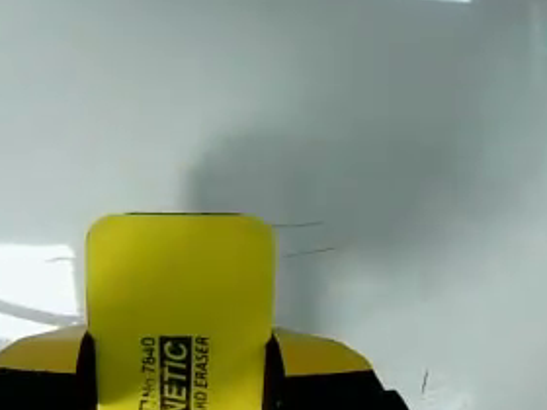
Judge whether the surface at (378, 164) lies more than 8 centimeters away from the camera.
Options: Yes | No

Yes

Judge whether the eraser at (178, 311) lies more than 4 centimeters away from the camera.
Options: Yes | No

Yes

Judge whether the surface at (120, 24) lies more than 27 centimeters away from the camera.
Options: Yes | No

No

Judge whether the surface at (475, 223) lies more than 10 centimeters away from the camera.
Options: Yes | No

Yes

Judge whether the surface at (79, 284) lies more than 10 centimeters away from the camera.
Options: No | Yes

Yes

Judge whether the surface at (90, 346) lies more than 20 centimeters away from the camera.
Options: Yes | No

No

